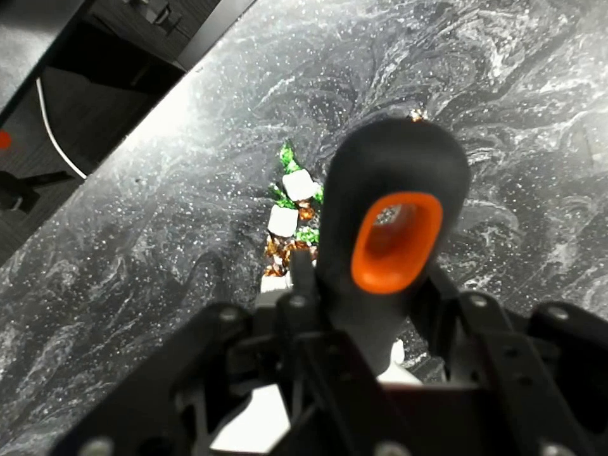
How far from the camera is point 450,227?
12.8 centimetres

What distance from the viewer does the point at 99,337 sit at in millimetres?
378

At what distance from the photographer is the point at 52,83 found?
130.3 centimetres

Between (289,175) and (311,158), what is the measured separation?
2.4cm

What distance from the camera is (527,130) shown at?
37.1 cm

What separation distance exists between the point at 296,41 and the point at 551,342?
289 millimetres

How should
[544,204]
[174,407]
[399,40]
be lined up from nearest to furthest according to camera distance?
[174,407]
[399,40]
[544,204]

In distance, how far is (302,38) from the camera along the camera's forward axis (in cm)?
34.6

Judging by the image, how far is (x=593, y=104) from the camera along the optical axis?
0.371 meters

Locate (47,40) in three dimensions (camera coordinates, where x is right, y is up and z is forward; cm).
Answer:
(-18.4, 13.5, 32.3)

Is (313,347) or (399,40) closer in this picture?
(313,347)

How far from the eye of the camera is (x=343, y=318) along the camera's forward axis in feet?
0.488

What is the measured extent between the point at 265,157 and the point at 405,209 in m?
0.245

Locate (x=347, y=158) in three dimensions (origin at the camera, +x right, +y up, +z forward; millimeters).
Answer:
(11, 17, 116)

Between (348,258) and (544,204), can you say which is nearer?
(348,258)

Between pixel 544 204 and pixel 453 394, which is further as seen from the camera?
pixel 544 204

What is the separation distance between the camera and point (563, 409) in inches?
3.22

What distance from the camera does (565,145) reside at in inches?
14.79

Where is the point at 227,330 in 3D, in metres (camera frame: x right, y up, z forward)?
(-0.019, -0.025, 0.111)

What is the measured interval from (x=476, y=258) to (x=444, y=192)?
294 millimetres

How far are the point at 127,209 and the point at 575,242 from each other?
362 mm

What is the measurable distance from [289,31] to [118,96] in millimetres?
1148

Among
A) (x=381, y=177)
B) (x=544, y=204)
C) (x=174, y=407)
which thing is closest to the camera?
(x=174, y=407)
